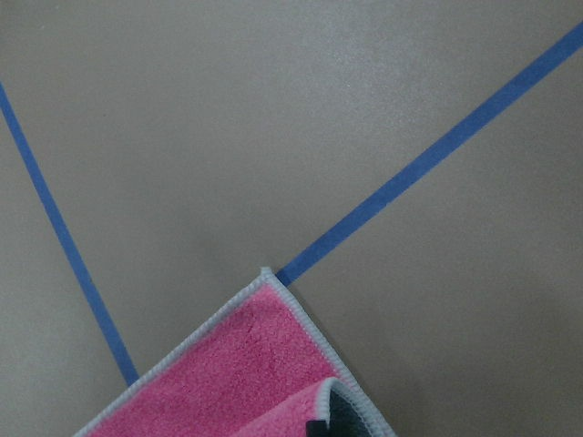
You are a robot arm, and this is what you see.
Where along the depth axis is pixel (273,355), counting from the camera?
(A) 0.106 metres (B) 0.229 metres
(B) 0.229 metres
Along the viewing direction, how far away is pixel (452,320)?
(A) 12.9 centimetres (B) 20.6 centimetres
(B) 20.6 centimetres
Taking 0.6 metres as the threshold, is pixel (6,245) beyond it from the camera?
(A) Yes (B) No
(B) No
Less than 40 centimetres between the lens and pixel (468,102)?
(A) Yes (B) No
(A) Yes
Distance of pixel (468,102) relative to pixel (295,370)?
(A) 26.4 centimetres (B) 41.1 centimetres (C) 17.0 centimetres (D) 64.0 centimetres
(C) 17.0 centimetres
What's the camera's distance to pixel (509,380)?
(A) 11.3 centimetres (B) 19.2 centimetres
(B) 19.2 centimetres
